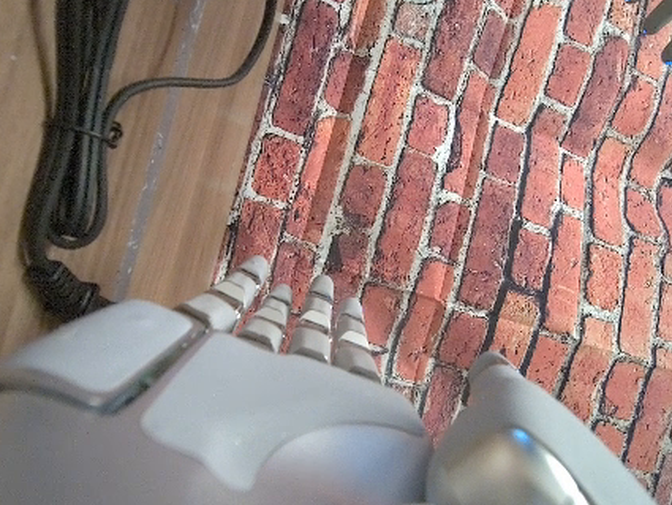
> Measure the spot at pixel column 402, row 151 to the spot at pixel column 228, row 220, straight line. Report lengths in centimetres.
The estimated distance from the spot at pixel column 228, row 220 to the spot at pixel column 402, row 151 is 28.1 cm.
> Can the camera see the coil right now? Answer yes or no.
Yes.
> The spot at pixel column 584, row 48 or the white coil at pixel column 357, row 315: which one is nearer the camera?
I can't answer that: there isn't a white coil in the photo.
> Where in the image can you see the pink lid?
I can't tell, because I don't see any pink lid.
